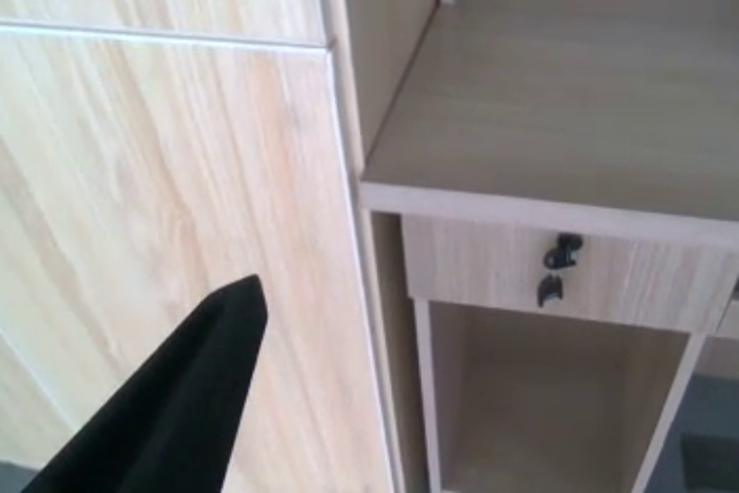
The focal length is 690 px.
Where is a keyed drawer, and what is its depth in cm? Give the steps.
Location: (641, 283)
Edge pixels: (407, 257), (729, 293)
Span in the image = √((729 − 407)² + (293 − 257)²) = 324 px
Actual span ≈ 28.4 cm
Distance = focal length × actual span ÷ span in the image = 690 × 28.4 ÷ 324 = 60.5 cm
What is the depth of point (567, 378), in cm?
109.9
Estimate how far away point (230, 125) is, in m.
0.527
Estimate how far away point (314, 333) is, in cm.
69.8
